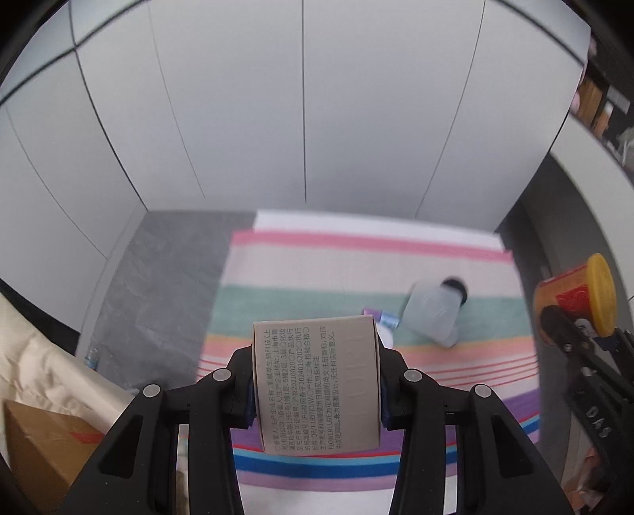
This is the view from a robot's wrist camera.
Tell me how much more distant point <427, 287> is than point <355, 329>. (in inches) Tell me briefly. Estimated 10.6 inches.
Distance of point <291, 422> from the lens in inches? Answer in a sentence. The camera is 2.8 inches from point <291, 422>.
Give me the depth of point <162, 158>. (in inches) Answer in a sentence. Its depth is about 31.5 inches.
Give me the depth of point <121, 224>. (in inches) Tell me briefly. Approximately 35.8 inches.
How do point <209, 216> and point <163, 159> compare, which is closer to the camera? Answer in a sentence. Pretty sure it's point <163, 159>.
